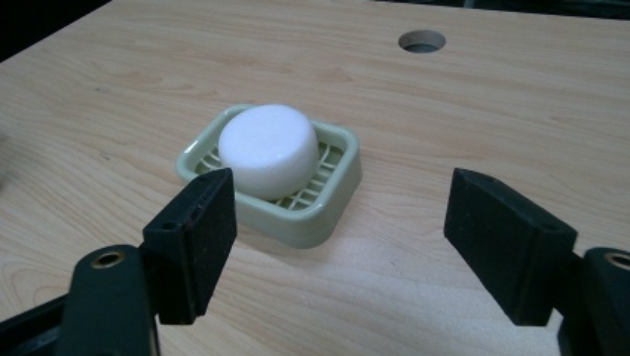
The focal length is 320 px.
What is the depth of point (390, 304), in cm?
18.4
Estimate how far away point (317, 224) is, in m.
0.198
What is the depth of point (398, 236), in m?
0.209
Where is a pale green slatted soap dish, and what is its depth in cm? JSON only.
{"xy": [338, 198], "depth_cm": 20.8}
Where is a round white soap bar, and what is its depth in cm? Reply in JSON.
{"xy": [268, 150], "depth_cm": 19.9}
